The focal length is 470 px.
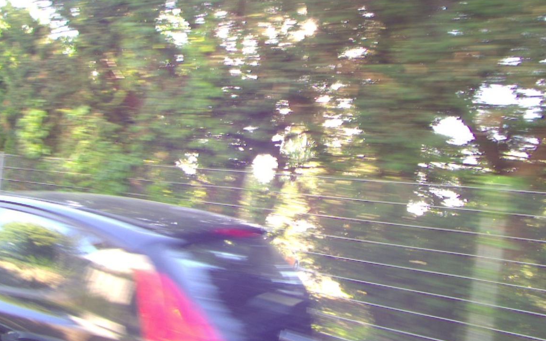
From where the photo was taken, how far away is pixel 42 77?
716 centimetres

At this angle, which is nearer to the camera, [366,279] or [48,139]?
[366,279]

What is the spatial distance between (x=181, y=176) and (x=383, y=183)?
8.44 ft

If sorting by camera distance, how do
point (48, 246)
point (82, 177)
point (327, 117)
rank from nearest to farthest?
point (48, 246) → point (327, 117) → point (82, 177)

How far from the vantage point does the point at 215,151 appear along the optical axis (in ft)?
19.6

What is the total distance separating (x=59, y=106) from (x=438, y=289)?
599cm

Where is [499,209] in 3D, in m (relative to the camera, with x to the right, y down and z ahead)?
(2.01, 0.35, 4.39)

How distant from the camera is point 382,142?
4938 millimetres

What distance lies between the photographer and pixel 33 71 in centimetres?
729

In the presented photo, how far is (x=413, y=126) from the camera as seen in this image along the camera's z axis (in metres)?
4.87

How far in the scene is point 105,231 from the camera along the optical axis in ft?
6.66

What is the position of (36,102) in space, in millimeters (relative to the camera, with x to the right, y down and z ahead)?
(-3780, -1059, 7316)

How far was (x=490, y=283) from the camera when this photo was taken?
4.33 metres

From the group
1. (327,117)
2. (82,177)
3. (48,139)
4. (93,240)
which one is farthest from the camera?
(48,139)

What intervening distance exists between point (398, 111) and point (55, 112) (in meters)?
5.28

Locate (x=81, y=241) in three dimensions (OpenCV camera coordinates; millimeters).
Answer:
(-889, 313, 2087)

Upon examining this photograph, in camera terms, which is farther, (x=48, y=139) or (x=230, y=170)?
(x=48, y=139)

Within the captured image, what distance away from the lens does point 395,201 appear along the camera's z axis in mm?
5116

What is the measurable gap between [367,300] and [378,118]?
192 cm

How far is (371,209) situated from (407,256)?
0.60 metres

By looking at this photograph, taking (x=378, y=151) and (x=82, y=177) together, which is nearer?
(x=378, y=151)

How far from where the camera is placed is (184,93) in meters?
6.03

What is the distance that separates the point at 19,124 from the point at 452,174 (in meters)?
6.42
